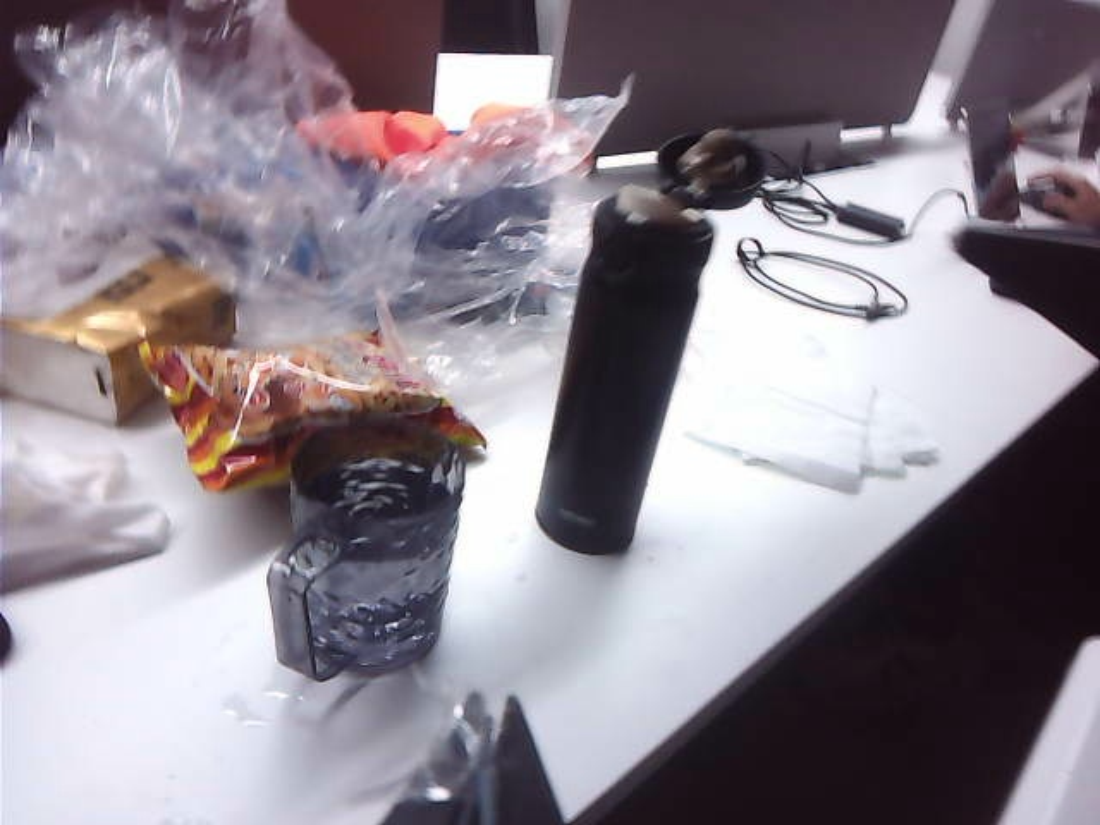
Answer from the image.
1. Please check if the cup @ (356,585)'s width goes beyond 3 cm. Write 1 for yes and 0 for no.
1
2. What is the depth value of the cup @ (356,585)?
13.2 in
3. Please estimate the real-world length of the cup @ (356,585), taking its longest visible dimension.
4.6 in
